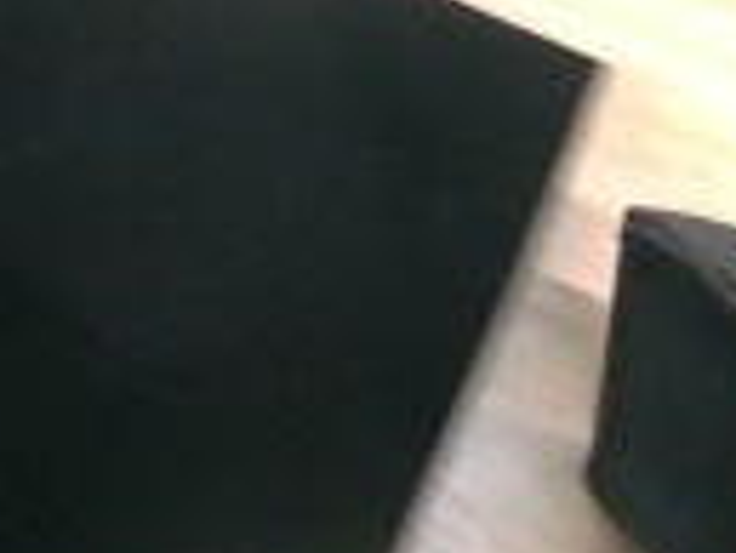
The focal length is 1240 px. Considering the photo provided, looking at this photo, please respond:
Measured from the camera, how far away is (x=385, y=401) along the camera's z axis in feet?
0.34

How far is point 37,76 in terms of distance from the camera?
11.7 centimetres

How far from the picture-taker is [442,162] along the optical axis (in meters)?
0.11

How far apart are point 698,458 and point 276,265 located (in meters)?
0.04

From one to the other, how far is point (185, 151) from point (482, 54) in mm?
31

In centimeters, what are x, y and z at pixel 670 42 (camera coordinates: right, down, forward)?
(3.1, -2.5, 14.1)

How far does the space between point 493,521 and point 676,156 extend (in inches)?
1.77

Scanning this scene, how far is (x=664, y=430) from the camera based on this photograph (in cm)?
9.8

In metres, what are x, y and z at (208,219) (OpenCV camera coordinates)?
(-0.014, -0.005, 0.111)

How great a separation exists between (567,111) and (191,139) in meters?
0.04

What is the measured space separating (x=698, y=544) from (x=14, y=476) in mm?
53

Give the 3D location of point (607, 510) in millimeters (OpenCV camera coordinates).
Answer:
(22, 23, 130)

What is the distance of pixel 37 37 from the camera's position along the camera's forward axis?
119mm

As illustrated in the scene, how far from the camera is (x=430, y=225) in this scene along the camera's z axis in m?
0.11

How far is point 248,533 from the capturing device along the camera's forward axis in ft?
0.33

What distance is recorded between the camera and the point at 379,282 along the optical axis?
4.21 inches

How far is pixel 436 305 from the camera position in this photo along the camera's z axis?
106 millimetres
